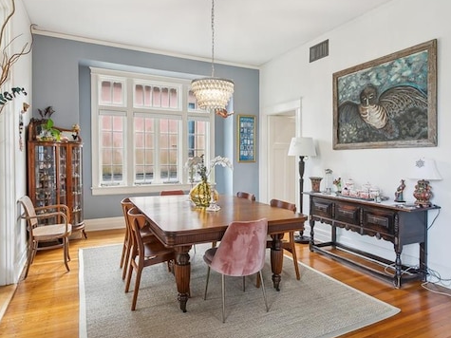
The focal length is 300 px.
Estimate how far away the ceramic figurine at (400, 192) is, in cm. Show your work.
Endpoints: (401, 179), (399, 202)
Physical span ≈ 26.0 cm
Span in pixels = √((401 − 399)² + (202 − 179)²) = 23 px
Distance from the camera = focal length × physical span ÷ span in pixels = 300 × 26.0 ÷ 23 = 339.1 cm
